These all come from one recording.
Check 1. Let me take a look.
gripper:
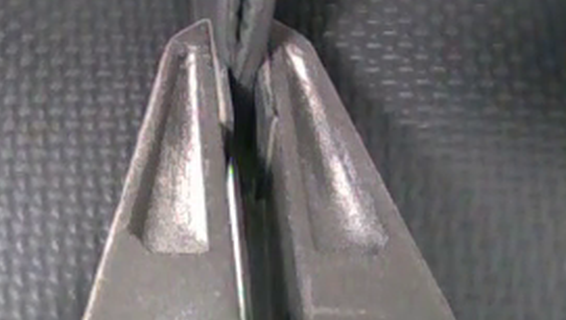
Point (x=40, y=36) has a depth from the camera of 0.146 metres.
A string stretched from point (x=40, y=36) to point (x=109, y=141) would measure 0.030 metres.
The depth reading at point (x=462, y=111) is 0.148 metres.
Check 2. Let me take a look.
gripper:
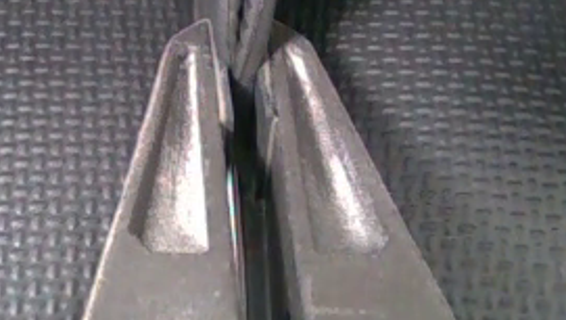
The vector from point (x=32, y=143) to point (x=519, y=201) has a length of 0.122 metres.
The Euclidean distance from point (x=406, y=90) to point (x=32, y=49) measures 0.108 metres.
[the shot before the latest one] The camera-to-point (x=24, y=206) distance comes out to 0.134 metres.
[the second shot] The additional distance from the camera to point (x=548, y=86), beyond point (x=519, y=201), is 0.031 metres.
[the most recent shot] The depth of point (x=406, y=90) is 0.195 metres.
